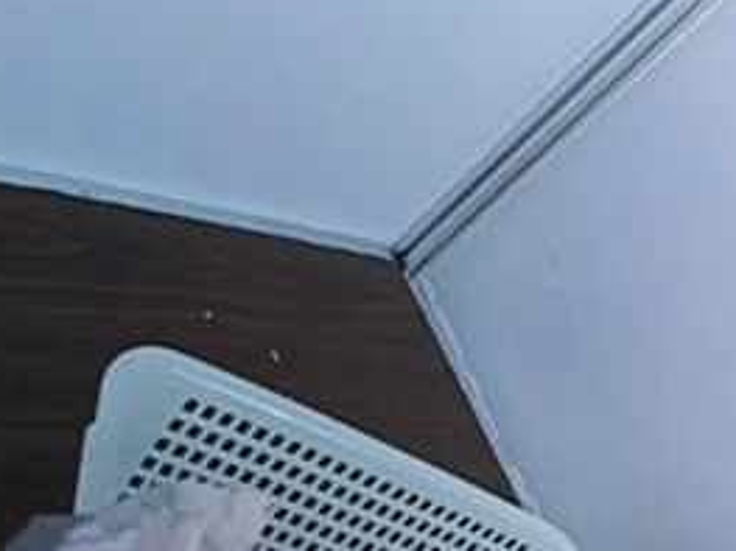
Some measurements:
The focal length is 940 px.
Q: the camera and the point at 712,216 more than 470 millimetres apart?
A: Yes
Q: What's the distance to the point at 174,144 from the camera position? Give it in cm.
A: It's about 70.1 centimetres away.
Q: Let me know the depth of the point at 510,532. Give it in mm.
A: That's 556 millimetres.
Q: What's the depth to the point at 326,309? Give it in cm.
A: The point at 326,309 sits about 76.6 centimetres away.
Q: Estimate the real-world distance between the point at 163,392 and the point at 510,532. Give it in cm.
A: 24.0 centimetres or so.
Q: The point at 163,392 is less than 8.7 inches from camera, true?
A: No
